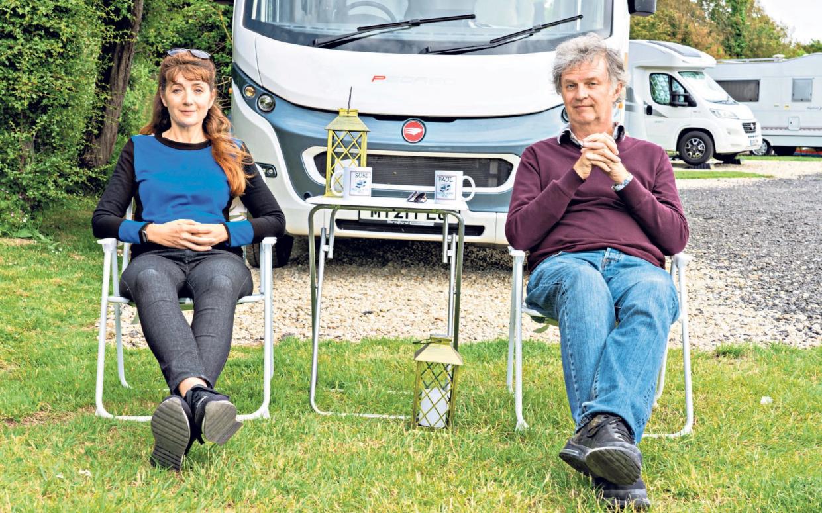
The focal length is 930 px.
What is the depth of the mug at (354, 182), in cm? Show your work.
Opposite edges: (357, 166), (357, 197)
Actual size ≈ 11.9 cm
Size in the image = 197 - 166 = 31 px
Depth = focal length * actual size / size in the image = 930 * 11.9 / 31 = 357.0 cm
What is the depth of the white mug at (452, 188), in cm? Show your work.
Opposite edges: (434, 186), (475, 186)
Actual size ≈ 15.9 cm
Size in the image = 475 - 434 = 41 px
Depth = focal length * actual size / size in the image = 930 * 15.9 / 41 = 360.7 cm
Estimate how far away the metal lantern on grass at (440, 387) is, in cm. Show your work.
Opposite edges: (438, 335), (436, 429)
Actual size ≈ 33.2 cm
Size in the image = sqrt((438 - 436)^2 + (429 - 335)^2) = 94 px
Depth = focal length * actual size / size in the image = 930 * 33.2 / 94 = 328.5 cm
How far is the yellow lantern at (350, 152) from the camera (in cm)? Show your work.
Opposite edges: (342, 108), (341, 195)
Actual size ≈ 36.7 cm
Size in the image = sqrt((342 - 341)^2 + (195 - 108)^2) = 87 px
Depth = focal length * actual size / size in the image = 930 * 36.7 / 87 = 392.3 cm
